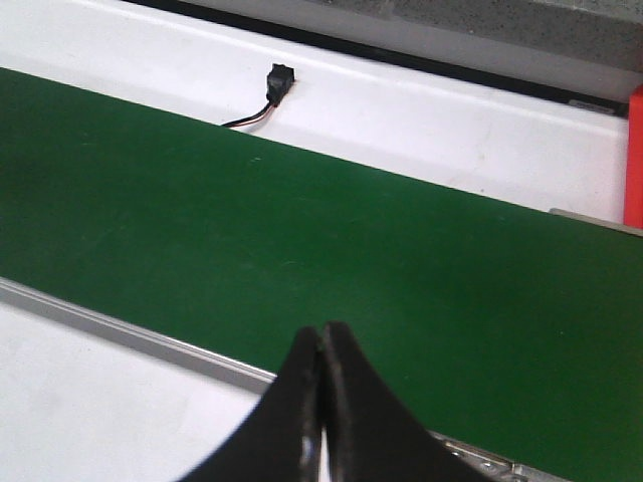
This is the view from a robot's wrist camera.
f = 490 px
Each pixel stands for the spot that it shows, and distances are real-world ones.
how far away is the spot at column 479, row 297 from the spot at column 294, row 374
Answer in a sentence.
The distance from the spot at column 294, row 374 to the spot at column 479, row 297 is 8.4 inches.

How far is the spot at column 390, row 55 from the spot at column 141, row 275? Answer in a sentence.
The Euclidean distance from the spot at column 390, row 55 to the spot at column 141, row 275 measures 12.7 inches.

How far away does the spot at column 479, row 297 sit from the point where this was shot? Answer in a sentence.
From the lens, the spot at column 479, row 297 is about 11.1 inches away.

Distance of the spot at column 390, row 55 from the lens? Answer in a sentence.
The distance between the camera and the spot at column 390, row 55 comes out to 18.9 inches.

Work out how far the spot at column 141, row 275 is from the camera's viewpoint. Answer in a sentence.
The estimated depth of the spot at column 141, row 275 from the camera is 11.5 inches.

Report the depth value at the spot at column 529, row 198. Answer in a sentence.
The estimated depth of the spot at column 529, row 198 from the camera is 15.4 inches.

